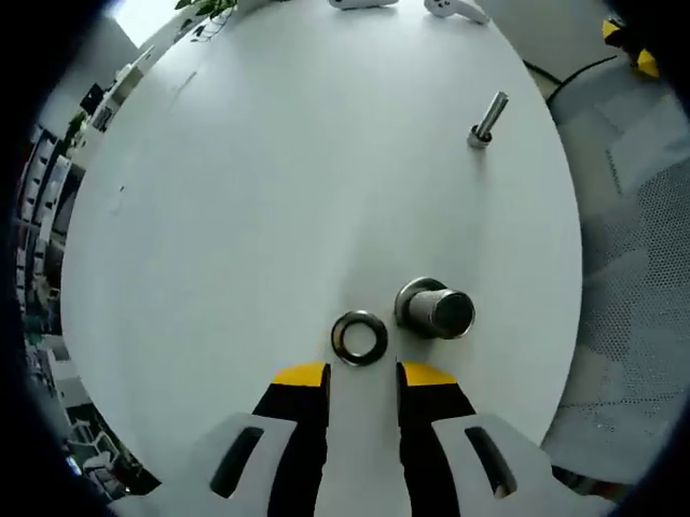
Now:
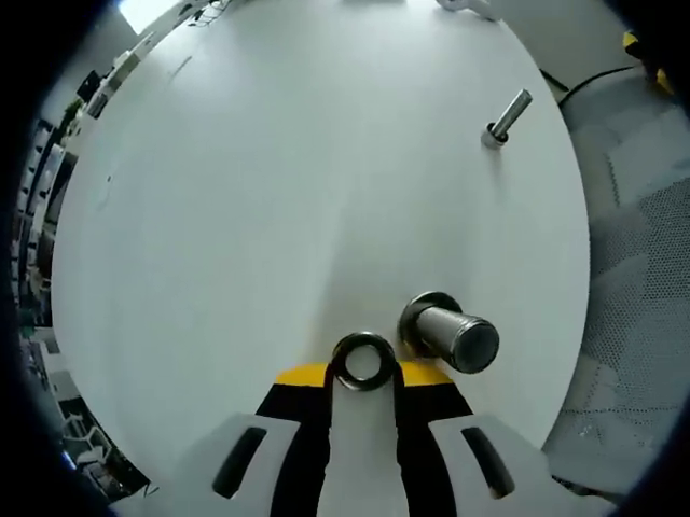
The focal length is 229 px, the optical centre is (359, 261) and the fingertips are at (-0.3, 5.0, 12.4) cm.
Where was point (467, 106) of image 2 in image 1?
[454, 110]
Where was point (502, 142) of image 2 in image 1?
[487, 142]
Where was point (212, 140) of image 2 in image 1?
[221, 150]
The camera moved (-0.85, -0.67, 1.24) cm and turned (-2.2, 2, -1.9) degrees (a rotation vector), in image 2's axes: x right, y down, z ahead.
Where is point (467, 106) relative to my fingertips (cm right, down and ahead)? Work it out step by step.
Same point in image 1: (454, 110)
Lens distortion: too large to triangulate
Depth ≈ 14.9 cm
Right of the camera ≈ 9.4 cm
Down from the camera ≈ -13.6 cm
From the fingertips = (right, down, depth) - fingertips = (9.4, -13.6, 14.9) - (-0.3, 5.0, 12.4) = (9.7, -18.6, 2.5) cm
Is that point where the fingertips would close? no
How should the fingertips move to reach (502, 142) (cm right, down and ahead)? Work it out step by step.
Same point in image 1: (487, 142)
Lens distortion: too large to triangulate
Depth ≈ 13.1 cm
Right of the camera ≈ 10.9 cm
Down from the camera ≈ -9.1 cm
From the fingertips = (right, down, depth) - fingertips = (10.9, -9.1, 13.1) - (-0.3, 5.0, 12.4) = (11.2, -14.1, 0.7) cm
Is that point where the fingertips would close? no
